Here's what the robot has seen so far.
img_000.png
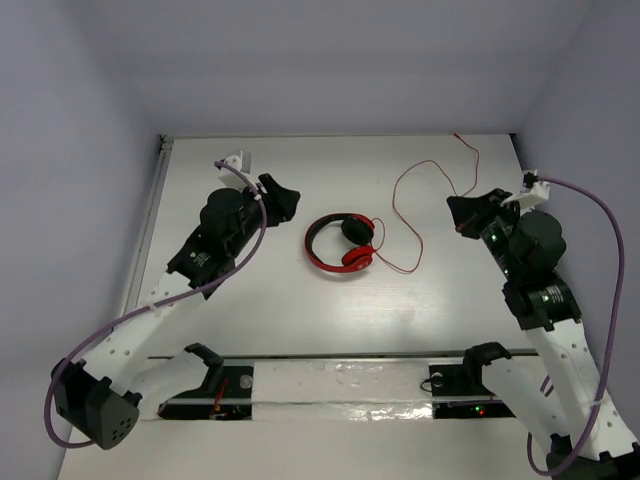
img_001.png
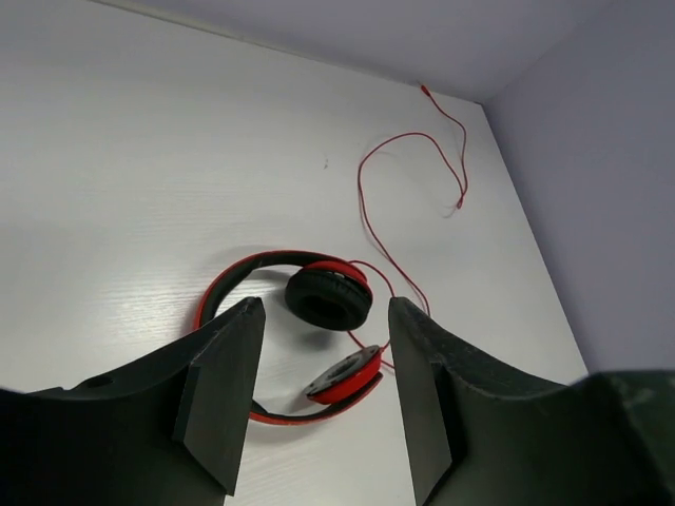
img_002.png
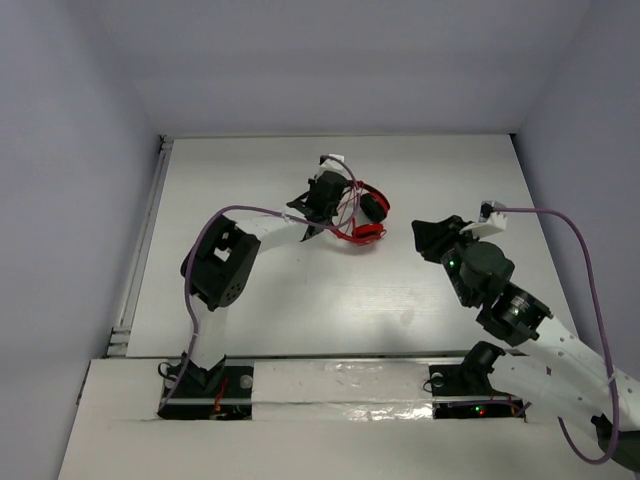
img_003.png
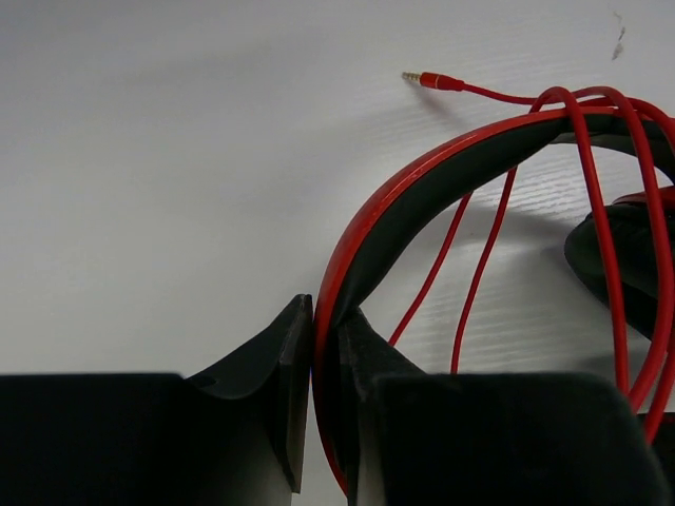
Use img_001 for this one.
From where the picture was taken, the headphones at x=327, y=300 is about 43.3 cm away.
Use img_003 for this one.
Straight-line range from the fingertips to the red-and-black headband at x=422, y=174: 6.1 cm.
